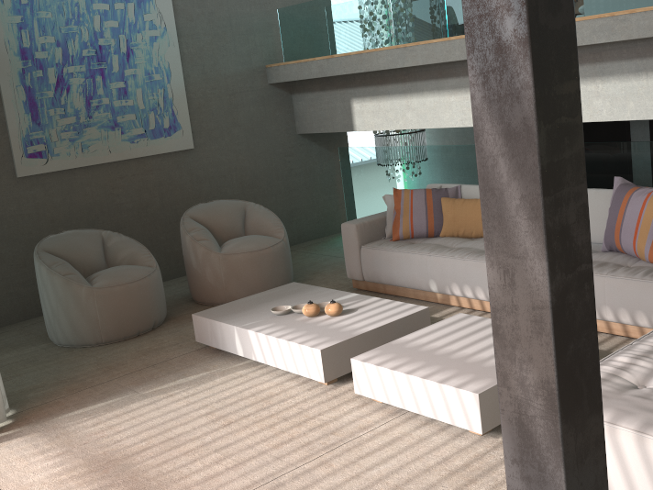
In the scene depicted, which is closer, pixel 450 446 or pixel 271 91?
pixel 450 446

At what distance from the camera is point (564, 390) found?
4.19 ft

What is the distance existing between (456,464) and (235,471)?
1.03m

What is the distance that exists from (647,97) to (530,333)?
4905 millimetres

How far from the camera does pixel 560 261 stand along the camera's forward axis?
1247mm

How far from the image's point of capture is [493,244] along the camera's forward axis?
1.30m

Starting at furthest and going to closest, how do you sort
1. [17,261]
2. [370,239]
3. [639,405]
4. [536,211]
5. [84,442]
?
1. [17,261]
2. [370,239]
3. [84,442]
4. [639,405]
5. [536,211]

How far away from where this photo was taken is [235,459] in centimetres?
399

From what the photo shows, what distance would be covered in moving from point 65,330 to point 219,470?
269cm

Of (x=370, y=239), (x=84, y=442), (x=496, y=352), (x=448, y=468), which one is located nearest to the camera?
(x=496, y=352)

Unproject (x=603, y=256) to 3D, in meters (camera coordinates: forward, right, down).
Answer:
(5.21, 1.81, 0.07)

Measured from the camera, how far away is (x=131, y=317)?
20.3ft

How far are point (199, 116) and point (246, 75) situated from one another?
0.71 meters

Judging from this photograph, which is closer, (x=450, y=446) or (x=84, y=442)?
(x=450, y=446)

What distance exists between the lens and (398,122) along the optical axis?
7.61 metres

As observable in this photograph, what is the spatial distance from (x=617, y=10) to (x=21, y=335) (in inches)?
206

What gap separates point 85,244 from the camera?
6.55 m

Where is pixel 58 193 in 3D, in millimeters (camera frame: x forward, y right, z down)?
(7266, -2368, -462)

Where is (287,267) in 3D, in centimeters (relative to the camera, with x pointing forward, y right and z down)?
(701, -33, 19)

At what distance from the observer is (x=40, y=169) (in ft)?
23.4

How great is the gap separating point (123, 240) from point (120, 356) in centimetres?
124

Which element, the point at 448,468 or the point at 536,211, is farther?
the point at 448,468

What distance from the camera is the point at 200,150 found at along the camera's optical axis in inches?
320
